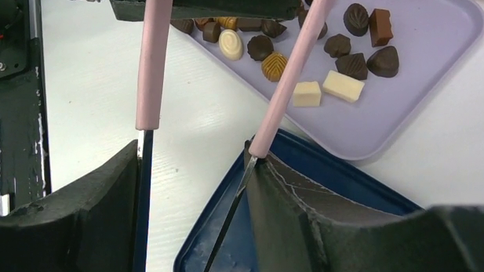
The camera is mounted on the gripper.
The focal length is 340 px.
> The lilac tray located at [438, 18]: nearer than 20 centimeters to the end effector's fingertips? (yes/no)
no
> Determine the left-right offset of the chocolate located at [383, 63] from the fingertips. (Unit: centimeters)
right 18.9 centimeters
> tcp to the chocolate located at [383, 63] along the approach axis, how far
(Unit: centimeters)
16.8 centimeters
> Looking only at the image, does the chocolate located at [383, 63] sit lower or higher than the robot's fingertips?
higher
